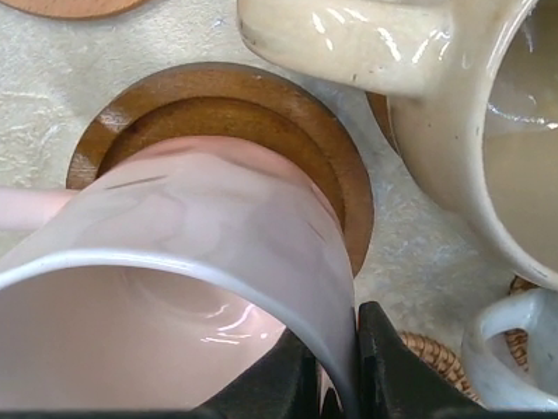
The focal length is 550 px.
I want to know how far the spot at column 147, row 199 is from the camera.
The depth is 11.6 centimetres.
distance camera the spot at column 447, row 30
The camera is 10.5 centimetres from the spot at column 447, row 30.
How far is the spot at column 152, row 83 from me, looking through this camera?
Depth: 18.7 centimetres.
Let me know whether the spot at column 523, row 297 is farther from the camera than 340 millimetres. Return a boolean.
False
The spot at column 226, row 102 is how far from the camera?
The depth is 18.8 centimetres.
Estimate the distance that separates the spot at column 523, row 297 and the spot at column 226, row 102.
Around 12.8 centimetres, point to point.
